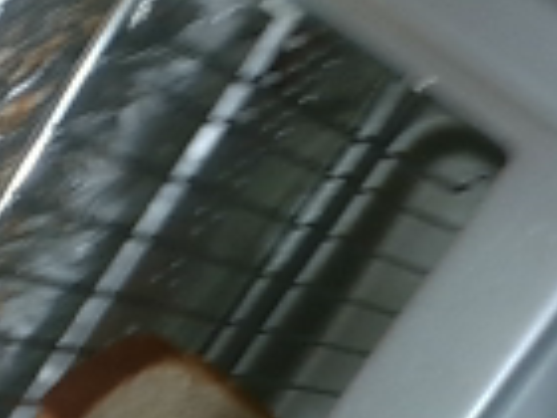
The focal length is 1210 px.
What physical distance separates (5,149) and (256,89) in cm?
8.2

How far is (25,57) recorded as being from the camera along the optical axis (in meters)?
0.329

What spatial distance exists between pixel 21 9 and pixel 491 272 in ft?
0.475

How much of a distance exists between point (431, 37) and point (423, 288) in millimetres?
48

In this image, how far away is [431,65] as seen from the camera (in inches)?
9.16

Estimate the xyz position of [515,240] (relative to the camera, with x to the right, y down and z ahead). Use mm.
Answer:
(44, 6, 228)

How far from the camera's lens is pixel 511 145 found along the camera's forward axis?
0.746 ft

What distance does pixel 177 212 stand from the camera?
0.400 metres

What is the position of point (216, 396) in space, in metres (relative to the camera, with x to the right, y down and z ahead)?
(-0.018, 0.055, 0.356)

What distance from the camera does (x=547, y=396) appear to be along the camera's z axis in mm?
245

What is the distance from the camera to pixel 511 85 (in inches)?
8.83

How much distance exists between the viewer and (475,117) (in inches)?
9.08

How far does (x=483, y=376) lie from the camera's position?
231 mm

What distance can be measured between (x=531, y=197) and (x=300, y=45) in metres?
0.170

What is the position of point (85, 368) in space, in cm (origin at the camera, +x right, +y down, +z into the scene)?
(-5.2, 4.3, 32.7)

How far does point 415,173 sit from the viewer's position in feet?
1.503
